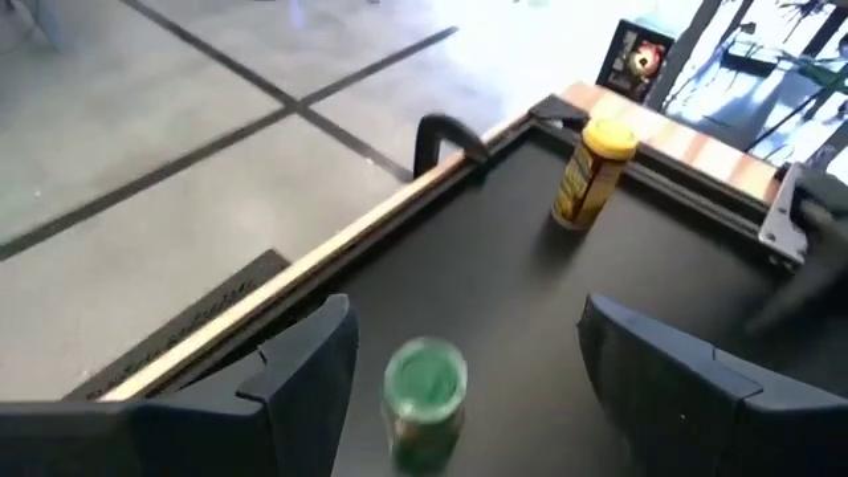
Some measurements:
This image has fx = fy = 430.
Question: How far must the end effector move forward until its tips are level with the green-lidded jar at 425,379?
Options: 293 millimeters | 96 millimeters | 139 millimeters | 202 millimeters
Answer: 96 millimeters

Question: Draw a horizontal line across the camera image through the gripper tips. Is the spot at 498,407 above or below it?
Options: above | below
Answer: below

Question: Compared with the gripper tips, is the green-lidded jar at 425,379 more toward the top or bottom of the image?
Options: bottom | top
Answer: bottom

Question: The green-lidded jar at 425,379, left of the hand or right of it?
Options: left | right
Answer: left

